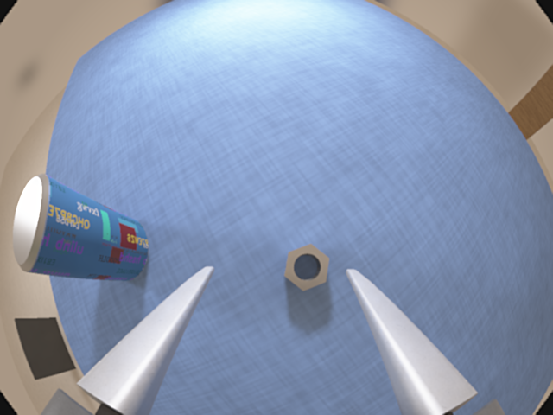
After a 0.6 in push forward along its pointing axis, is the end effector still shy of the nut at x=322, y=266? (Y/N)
Y
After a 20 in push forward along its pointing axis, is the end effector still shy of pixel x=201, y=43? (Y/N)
N
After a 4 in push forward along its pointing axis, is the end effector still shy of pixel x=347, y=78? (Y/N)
Y
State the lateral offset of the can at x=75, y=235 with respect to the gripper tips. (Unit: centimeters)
12.7 to the left
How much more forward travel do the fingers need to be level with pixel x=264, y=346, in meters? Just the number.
0.008
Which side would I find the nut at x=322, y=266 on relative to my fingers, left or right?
right
